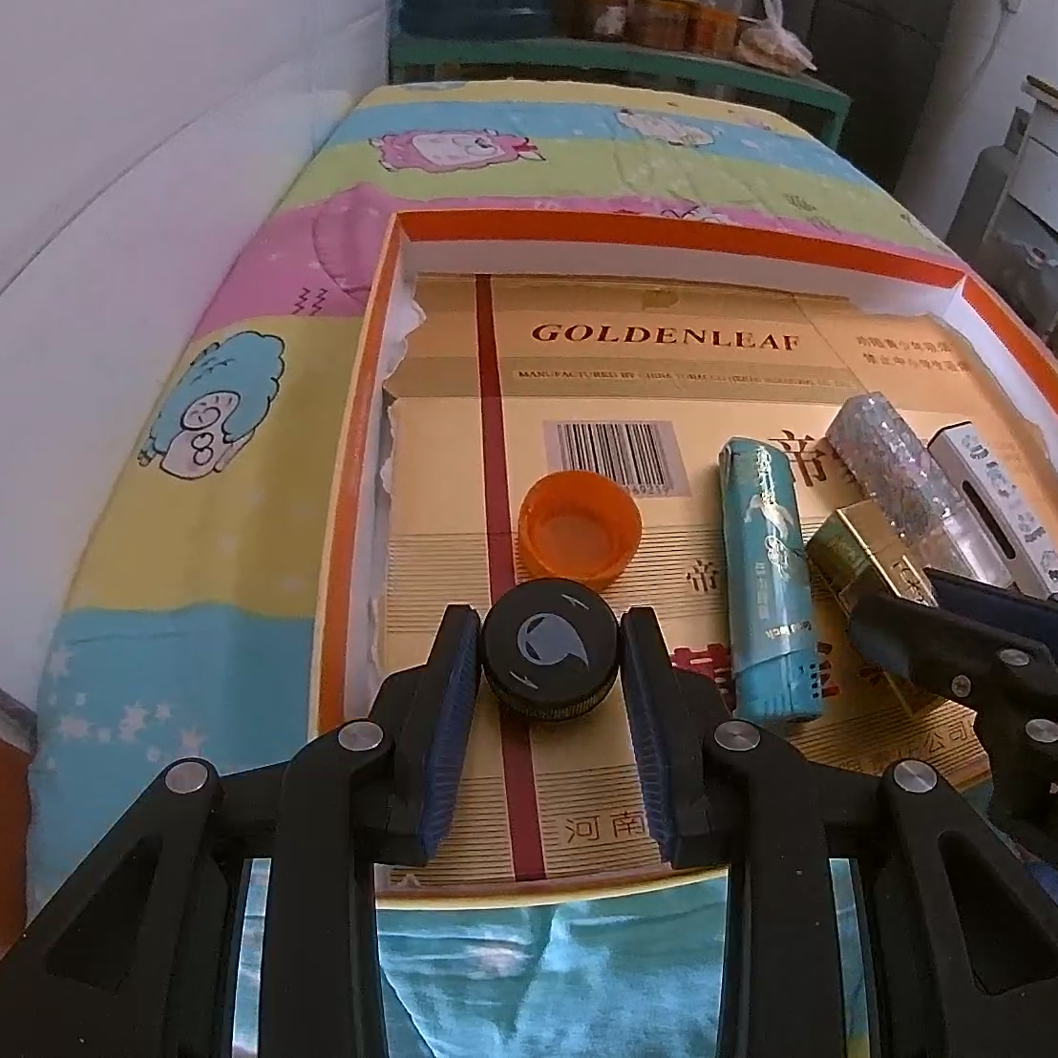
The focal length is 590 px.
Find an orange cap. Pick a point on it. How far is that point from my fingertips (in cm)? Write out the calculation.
Where the fingertips would meet: pixel (553, 624), depth ≈ 13.1 cm
Orange cap: pixel (578, 525), depth ≈ 15.1 cm
Forward = object depth − fingertip depth = 15.1 − 13.1 = 2.0 cm
Right of the fingertips ≈ 0.6 cm
Down from the fingertips ≈ -2.1 cm
Straight-line distance = √(forward² + right² + down²) = √(2.0² + 0.6² + (-2.1)²) = 3.0 cm
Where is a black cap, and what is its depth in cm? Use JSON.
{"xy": [552, 637], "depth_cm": 11.7}
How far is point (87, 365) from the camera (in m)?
0.143
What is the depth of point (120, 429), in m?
0.165
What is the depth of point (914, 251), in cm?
35.1
